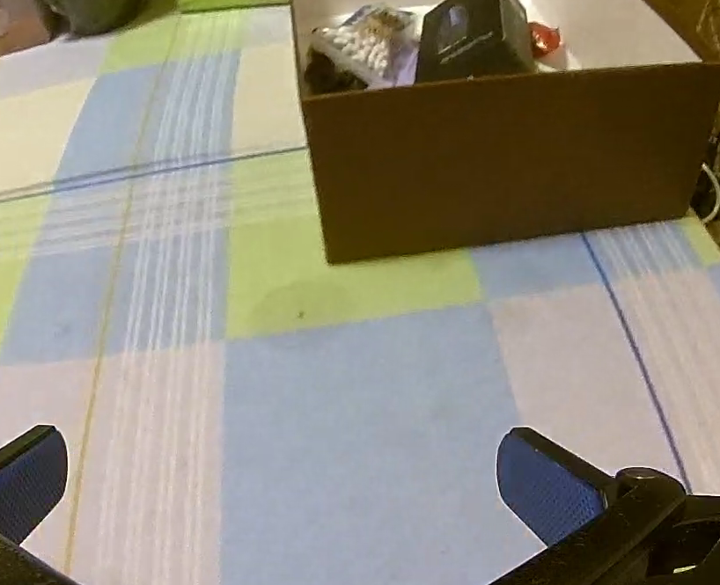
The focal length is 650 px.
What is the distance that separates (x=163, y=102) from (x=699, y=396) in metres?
0.47

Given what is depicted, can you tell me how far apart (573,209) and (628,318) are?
7.5 cm

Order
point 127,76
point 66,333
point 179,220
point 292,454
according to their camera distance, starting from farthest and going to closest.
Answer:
point 127,76 → point 179,220 → point 66,333 → point 292,454

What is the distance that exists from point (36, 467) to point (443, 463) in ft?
0.75

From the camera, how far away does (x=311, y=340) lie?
0.36 metres

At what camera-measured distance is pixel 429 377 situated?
0.34 metres

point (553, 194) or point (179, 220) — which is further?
point (179, 220)

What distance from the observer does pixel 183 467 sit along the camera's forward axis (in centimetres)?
31.2

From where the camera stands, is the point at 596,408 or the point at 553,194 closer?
the point at 596,408

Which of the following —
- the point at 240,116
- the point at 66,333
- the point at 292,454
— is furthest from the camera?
the point at 240,116

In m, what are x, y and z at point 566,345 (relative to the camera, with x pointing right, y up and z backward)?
(0.113, -0.029, -0.348)

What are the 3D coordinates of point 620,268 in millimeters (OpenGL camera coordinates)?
(160, 14, -382)

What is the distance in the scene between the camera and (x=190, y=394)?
343 millimetres

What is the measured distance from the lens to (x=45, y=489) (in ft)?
0.36

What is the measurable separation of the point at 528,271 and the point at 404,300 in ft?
0.26

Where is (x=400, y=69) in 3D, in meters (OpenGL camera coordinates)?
(0.033, 0.168, -0.479)

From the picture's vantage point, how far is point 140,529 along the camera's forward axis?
0.947 feet

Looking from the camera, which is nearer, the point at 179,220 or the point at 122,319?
the point at 122,319

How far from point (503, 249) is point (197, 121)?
0.28 m

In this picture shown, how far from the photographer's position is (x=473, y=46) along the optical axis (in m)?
0.44

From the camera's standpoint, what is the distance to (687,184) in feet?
1.26

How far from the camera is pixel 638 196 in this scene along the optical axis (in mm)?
387

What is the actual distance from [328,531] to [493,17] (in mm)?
364
